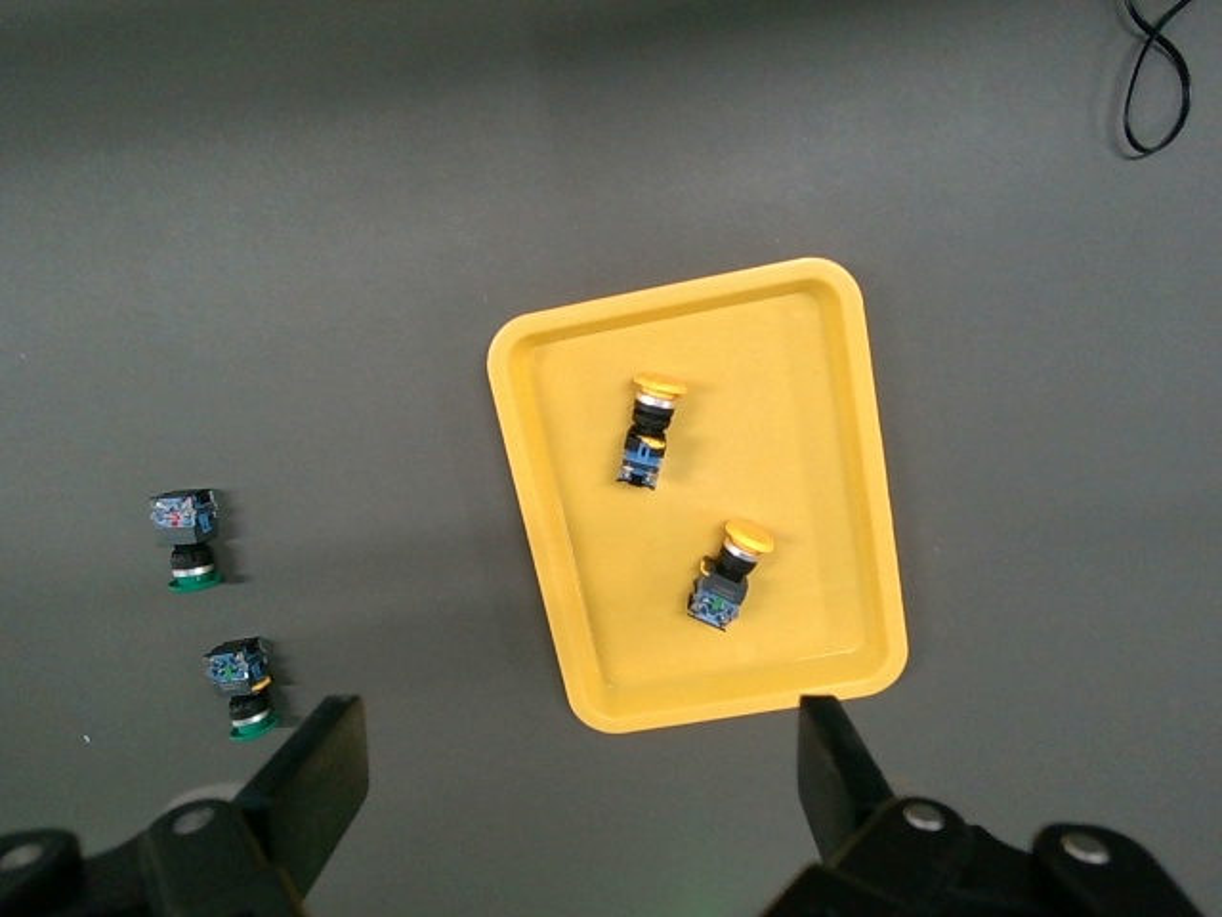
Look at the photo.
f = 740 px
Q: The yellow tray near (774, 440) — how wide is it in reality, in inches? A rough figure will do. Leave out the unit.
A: 10
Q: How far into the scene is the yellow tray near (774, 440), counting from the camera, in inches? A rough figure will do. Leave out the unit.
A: 22
